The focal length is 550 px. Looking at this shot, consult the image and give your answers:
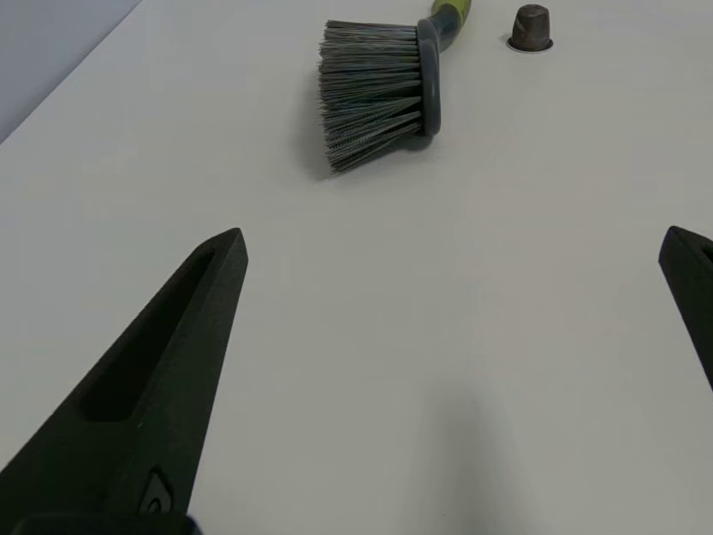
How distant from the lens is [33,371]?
0.791 feet

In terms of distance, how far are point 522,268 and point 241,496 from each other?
0.15m

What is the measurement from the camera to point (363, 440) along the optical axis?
0.652ft

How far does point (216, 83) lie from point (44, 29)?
0.14m

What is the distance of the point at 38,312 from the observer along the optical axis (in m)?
0.27

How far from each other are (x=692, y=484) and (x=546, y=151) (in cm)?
20.6

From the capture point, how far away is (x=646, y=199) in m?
0.28

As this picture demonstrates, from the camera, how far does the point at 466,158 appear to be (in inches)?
12.64

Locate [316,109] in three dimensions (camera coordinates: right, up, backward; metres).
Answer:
(-0.026, 0.108, -0.382)

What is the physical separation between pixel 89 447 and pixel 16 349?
0.688 feet

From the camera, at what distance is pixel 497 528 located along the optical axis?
0.557 ft

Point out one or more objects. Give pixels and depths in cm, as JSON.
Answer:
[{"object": "brush", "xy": [385, 74], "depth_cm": 32.1}, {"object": "cap", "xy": [530, 28], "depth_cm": 40.6}]

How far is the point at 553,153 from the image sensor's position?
0.32 metres

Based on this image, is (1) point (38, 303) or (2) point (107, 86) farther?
(2) point (107, 86)

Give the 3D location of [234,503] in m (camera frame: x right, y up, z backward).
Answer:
(-0.040, -0.079, -0.188)

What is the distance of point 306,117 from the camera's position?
1.231 ft

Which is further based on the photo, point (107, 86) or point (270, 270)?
point (107, 86)

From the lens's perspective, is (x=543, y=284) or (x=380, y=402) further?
(x=543, y=284)
